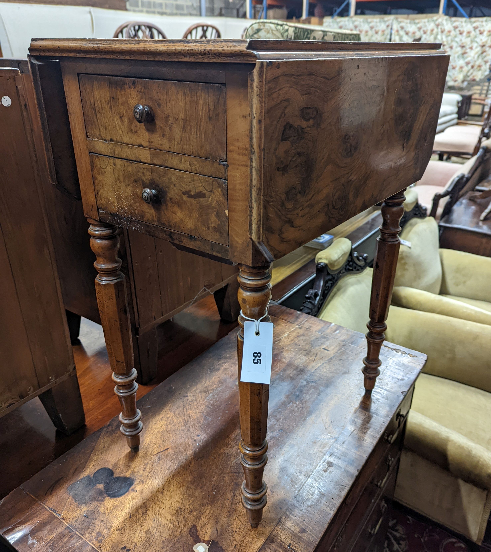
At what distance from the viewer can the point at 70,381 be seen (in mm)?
1246

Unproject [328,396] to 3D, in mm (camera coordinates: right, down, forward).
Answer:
(205, 296, 1082)

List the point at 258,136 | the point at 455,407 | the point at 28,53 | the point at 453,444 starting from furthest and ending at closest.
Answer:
the point at 455,407, the point at 453,444, the point at 28,53, the point at 258,136

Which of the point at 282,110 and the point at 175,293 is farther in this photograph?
the point at 175,293

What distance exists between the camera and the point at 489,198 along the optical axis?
2947 millimetres

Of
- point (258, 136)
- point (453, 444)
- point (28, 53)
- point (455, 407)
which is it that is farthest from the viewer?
point (455, 407)

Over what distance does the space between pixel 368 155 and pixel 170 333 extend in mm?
1283

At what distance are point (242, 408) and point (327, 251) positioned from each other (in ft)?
3.22

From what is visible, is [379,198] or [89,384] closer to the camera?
[379,198]

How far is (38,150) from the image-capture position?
122 cm

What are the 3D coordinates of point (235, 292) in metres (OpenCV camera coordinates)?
(-0.04, 0.07, 1.86)

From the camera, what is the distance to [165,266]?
56.1 inches

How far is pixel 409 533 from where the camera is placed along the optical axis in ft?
4.55

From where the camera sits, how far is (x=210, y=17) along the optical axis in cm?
520

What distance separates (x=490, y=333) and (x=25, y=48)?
274 cm

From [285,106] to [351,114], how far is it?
16 cm

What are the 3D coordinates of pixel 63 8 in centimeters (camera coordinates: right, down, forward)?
(-115, -169, 277)

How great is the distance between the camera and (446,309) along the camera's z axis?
5.54 ft

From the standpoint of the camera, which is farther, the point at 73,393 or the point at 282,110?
the point at 73,393

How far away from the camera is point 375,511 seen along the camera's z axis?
46.0 inches

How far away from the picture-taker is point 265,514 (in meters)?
0.80

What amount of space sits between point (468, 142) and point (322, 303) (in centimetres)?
362

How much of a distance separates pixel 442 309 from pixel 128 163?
142 centimetres
